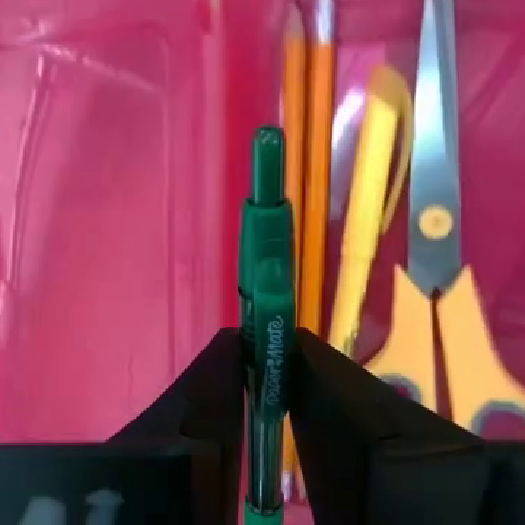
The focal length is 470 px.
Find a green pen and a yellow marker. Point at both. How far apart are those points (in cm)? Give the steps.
Green pen: pixel (267, 315), depth ≈ 8.7 cm
Yellow marker: pixel (368, 204), depth ≈ 15.9 cm
Gap in the image plane ≈ 5.1 cm
Depth gap = 15.9 - 8.7 = 7.2 cm
Straight-line distance = √(gap in the image plane² + depth gap²) = √(5.1² + 7.2²) = 8.8 cm
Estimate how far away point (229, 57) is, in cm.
16.3
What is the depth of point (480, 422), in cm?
15.4
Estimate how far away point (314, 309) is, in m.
0.173
